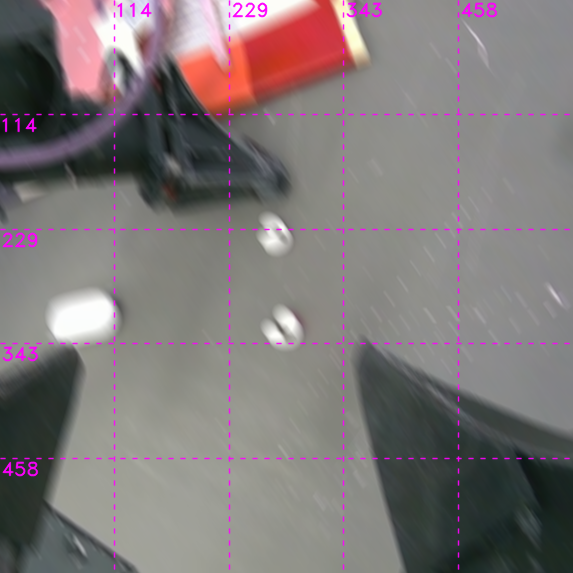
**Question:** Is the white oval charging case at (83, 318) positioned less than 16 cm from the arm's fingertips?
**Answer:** no

